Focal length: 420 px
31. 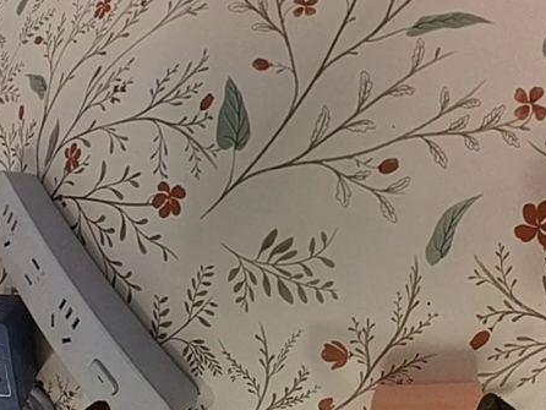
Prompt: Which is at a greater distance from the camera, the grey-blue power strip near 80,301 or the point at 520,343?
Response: grey-blue power strip near 80,301

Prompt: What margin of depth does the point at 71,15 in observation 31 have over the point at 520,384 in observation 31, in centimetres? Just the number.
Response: 9.1

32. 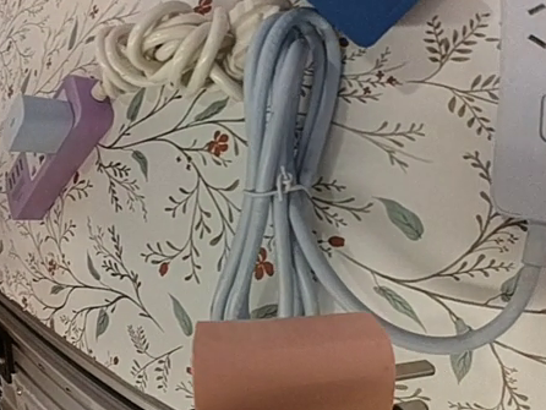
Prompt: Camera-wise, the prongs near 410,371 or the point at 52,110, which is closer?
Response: prongs near 410,371

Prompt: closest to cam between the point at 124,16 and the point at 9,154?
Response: point at 124,16

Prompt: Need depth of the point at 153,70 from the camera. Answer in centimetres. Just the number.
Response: 22.2

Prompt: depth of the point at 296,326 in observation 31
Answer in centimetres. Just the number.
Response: 17.2

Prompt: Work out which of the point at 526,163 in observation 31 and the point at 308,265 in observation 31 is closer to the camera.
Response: point at 526,163 in observation 31

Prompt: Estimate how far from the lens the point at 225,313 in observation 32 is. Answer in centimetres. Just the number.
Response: 19.1

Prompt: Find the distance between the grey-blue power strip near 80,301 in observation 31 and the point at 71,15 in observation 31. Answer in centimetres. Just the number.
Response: 17.6

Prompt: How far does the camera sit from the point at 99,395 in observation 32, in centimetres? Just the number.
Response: 32.4

